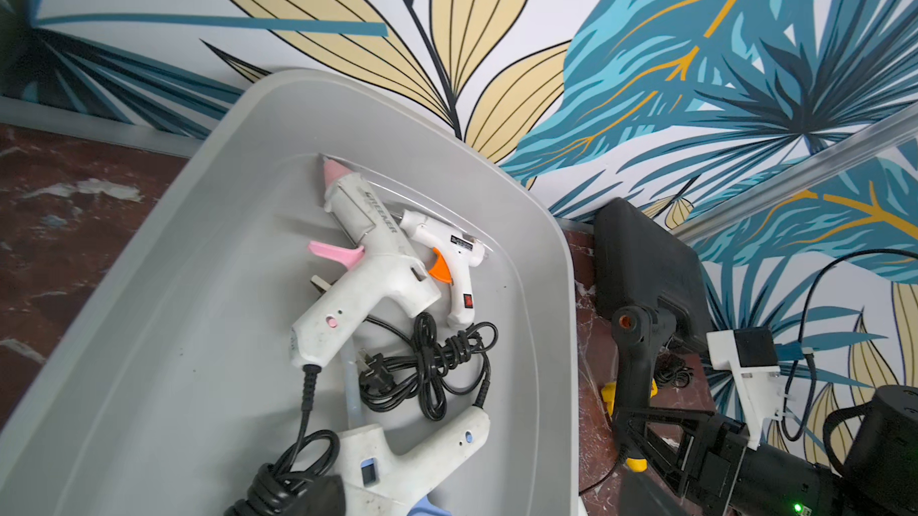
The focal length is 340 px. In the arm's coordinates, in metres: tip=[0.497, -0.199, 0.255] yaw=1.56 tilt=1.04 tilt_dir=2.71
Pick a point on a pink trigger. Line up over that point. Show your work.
Pink trigger: at (349, 256)
Where the gripper would land: (318, 473)
Offset right in the picture ~ -0.012 m (measured parallel to the ground, though from here the point appears right of the landing spot)
Offset up in the picture ~ 0.162 m
Picture right, in the arm's axes = (cos(yaw), sin(yaw)) = (cos(1.56), sin(1.56)) = (0.011, 1.000)
Picture up, in the arm's axes = (-sin(yaw), cos(yaw)) = (-1.000, 0.011)
Move = offset right * picture right + offset up * picture up = -0.012 * (0.011, 1.000) + 0.162 * (-1.000, 0.011) = (-0.162, -0.010) m
Goal = tip + move = (0.497, -0.199) + (-0.162, -0.010) = (0.335, -0.209) m
Distance to move = sqrt((-0.162)**2 + (-0.010)**2) = 0.162 m
Lined up already (within 0.02 m)? 0.162 >= 0.02, so no
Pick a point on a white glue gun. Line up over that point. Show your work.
White glue gun: at (387, 269)
Where the gripper would land: (318, 473)
Offset right in the picture ~ 0.020 m
Offset up in the picture ~ 0.156 m
Picture right, in the arm's axes = (cos(yaw), sin(yaw)) = (cos(1.56), sin(1.56)) = (0.011, 1.000)
Picture up, in the arm's axes = (-sin(yaw), cos(yaw)) = (-1.000, 0.011)
Move = offset right * picture right + offset up * picture up = 0.020 * (0.011, 1.000) + 0.156 * (-1.000, 0.011) = (-0.156, 0.022) m
Goal = tip + move = (0.497, -0.199) + (-0.156, 0.022) = (0.341, -0.177) m
Distance to move = sqrt((-0.156)**2 + 0.022**2) = 0.158 m
Lined up already (within 0.02 m)? 0.158 >= 0.02, so no
